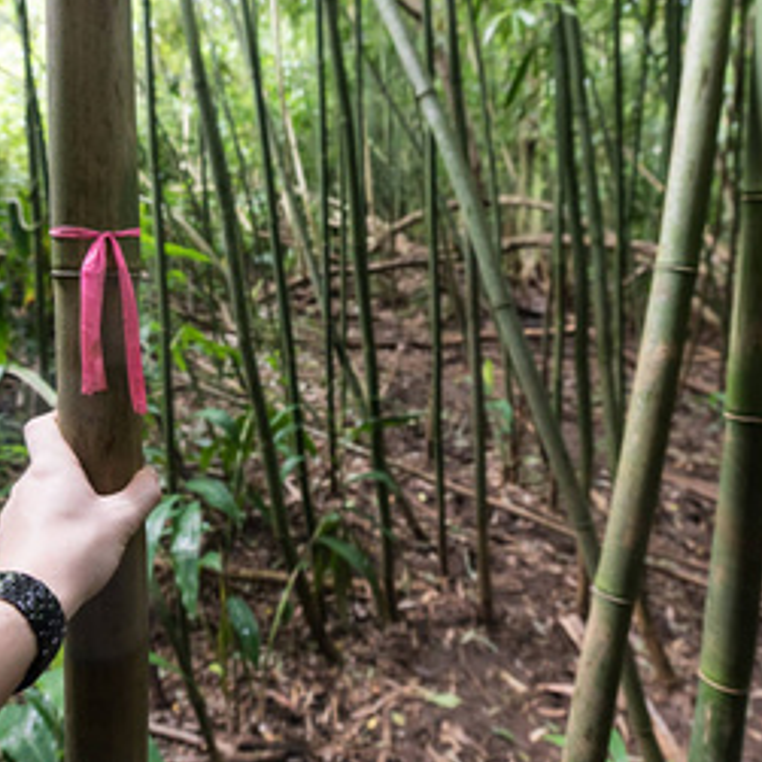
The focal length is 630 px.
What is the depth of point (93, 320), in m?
0.574
